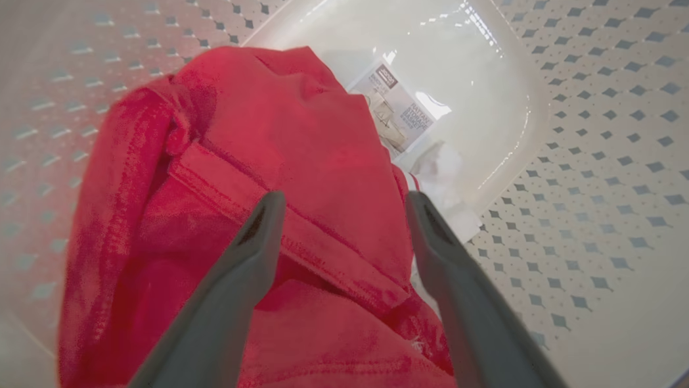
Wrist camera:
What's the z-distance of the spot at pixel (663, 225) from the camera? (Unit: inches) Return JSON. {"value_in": 4.8}
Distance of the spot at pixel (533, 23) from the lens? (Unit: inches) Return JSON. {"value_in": 7.3}
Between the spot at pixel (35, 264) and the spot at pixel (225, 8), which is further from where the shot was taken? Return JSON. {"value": "spot at pixel (225, 8)"}
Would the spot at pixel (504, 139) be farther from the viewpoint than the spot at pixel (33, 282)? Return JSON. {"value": true}
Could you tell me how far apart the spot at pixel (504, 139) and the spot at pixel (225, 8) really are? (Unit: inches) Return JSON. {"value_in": 7.6}
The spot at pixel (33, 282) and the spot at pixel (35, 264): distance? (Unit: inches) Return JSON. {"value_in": 0.3}
